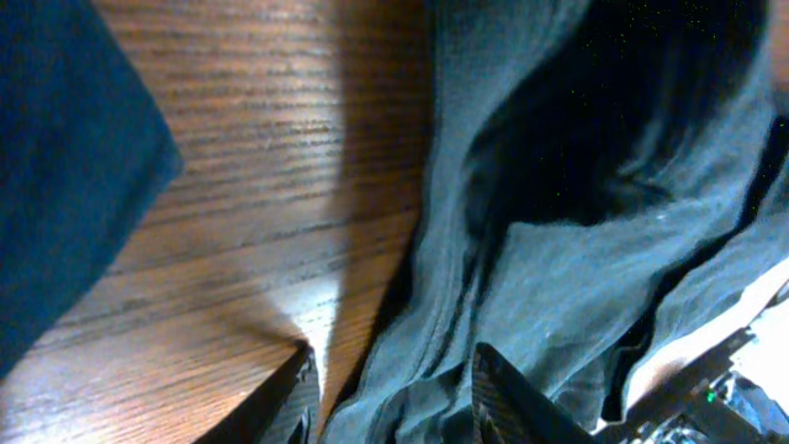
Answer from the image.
Does the end effector need a leftward or rightward shift to align with the dark cloth @ 89,154? Tell me briefly. left
Looking at this wrist-camera photo, should the end effector go up or down to be pointed right at the dark cloth @ 89,154? Tell me briefly. Looks like up.
Depth estimate for the dark cloth @ 89,154, please. I need it in cm. Answer in a sentence. The depth is 4.9 centimetres.
